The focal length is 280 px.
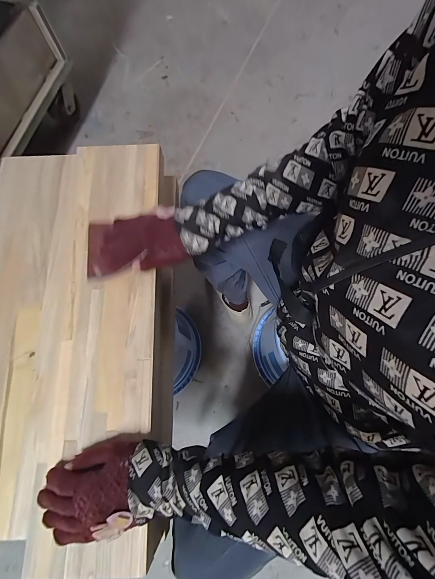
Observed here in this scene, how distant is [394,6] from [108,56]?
1.318m

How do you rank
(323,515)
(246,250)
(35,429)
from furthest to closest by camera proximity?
(246,250)
(35,429)
(323,515)

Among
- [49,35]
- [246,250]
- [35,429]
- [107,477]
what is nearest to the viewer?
[107,477]

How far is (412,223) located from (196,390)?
0.812m

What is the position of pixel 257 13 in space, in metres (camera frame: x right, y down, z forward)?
(0.189, -1.267, 1.348)

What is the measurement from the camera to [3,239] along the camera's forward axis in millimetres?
513

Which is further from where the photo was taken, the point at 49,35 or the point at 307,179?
the point at 49,35

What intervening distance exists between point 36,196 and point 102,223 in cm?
18.2

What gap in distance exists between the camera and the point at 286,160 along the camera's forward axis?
36.5cm

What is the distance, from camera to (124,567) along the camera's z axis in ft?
1.048

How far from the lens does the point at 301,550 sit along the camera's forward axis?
207 mm

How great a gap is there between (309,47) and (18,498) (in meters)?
1.775

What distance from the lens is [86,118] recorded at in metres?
1.222

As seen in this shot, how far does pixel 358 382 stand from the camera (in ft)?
0.722

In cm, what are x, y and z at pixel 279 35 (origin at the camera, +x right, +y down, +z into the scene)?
(28.4, -113.4, 130.3)

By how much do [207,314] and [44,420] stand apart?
1.928ft

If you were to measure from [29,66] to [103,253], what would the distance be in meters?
0.917

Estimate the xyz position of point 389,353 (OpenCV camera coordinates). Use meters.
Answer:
(0.108, 0.041, 0.167)

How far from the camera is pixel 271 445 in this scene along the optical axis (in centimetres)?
39.2

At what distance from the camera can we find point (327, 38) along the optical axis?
4.287 ft

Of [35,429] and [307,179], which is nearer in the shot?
[307,179]

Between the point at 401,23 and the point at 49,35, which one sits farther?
the point at 401,23

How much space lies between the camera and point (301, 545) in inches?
8.12
